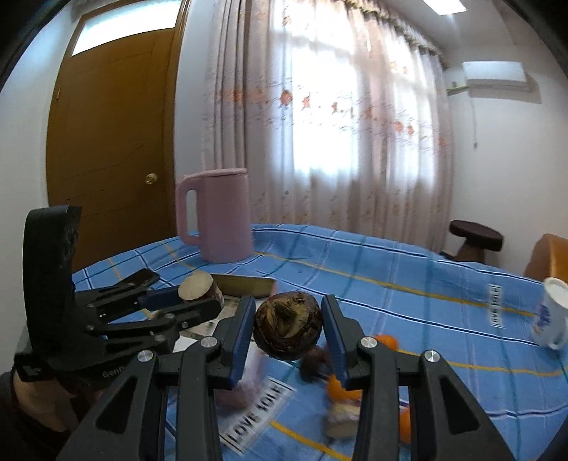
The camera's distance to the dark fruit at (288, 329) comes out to 11 cm.
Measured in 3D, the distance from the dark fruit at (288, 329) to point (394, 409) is 7 cm.
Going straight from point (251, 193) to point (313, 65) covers 92 cm.
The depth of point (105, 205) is 79 cm.
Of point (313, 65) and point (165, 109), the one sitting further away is point (313, 65).
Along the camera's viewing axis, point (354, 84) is 114 cm out.
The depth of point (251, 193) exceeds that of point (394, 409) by 110 cm.
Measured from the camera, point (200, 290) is 17 cm away.
